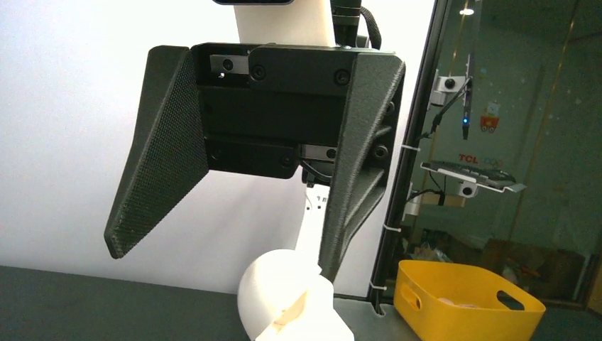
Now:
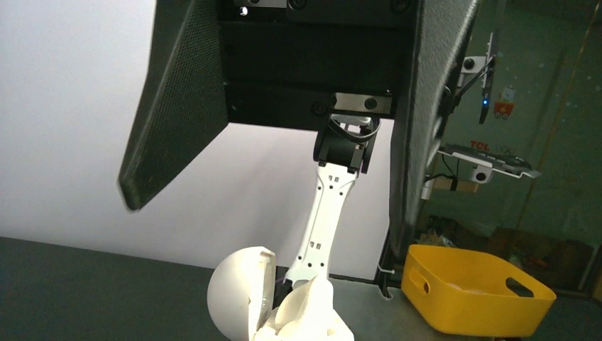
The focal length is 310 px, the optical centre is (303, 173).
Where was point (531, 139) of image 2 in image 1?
[517, 151]
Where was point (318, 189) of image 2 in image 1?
[306, 209]
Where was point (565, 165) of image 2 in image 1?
[552, 176]
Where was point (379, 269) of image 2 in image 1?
[371, 286]
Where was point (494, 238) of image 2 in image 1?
[487, 250]
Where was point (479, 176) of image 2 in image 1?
[466, 191]
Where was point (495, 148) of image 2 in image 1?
[483, 161]
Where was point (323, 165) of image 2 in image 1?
[311, 186]
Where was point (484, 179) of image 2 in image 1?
[471, 193]
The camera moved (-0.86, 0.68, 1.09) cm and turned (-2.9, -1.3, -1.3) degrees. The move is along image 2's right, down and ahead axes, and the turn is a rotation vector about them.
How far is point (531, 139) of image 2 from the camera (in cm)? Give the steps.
In image 1: (517, 151)
Lens distortion: small
Corrected for the turn = (517, 151) rotated by (2.9, 1.3, 1.3) degrees = (529, 140)
Disparity in x = 529 - 531 = -2 px, too small to triangulate
Depth: about 265.8 cm
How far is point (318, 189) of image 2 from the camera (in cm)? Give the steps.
In image 1: (306, 209)
Lens distortion: small
Corrected for the turn = (306, 209) rotated by (2.9, 1.3, 1.3) degrees = (312, 193)
Disparity in x = 312 - 318 = -6 px, too small to triangulate
Depth: about 47.3 cm
